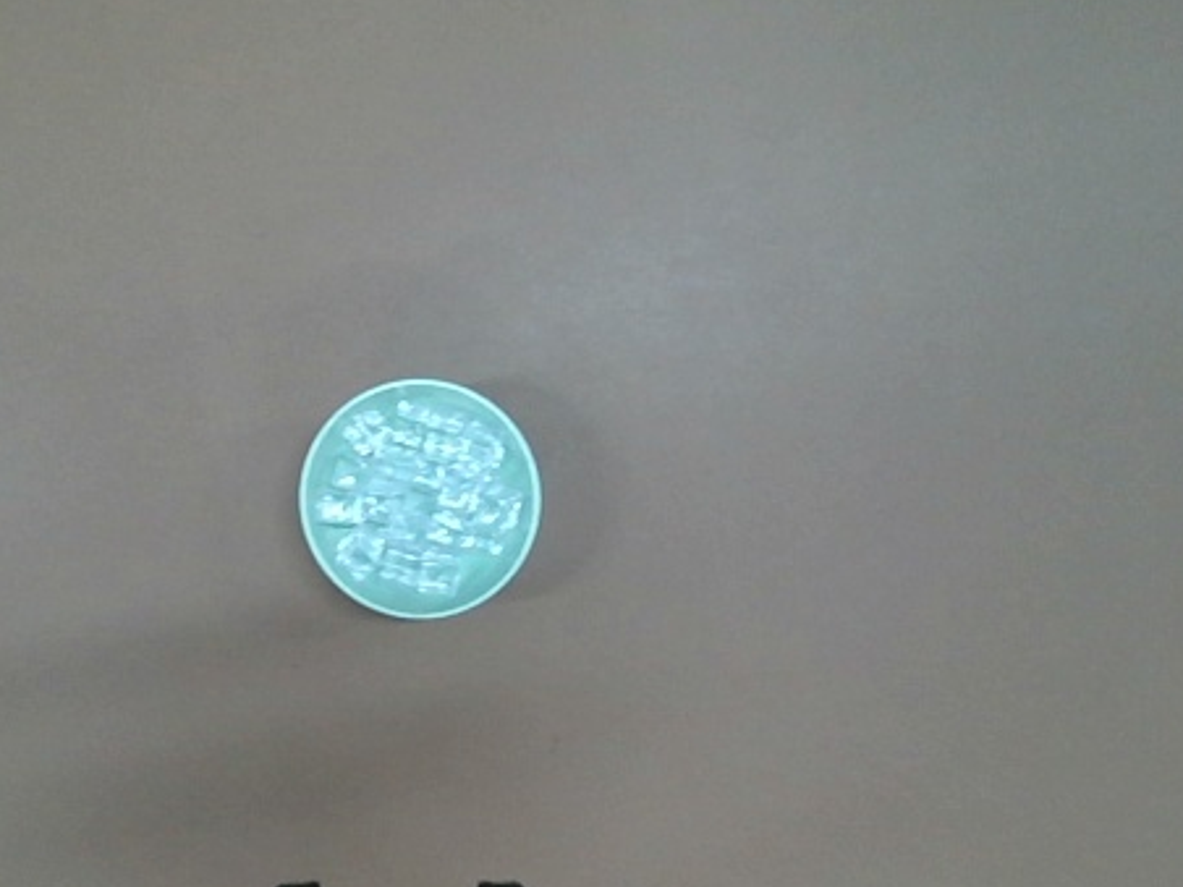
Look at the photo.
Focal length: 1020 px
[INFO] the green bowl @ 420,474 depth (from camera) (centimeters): 58.7
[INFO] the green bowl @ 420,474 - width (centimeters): 13.5
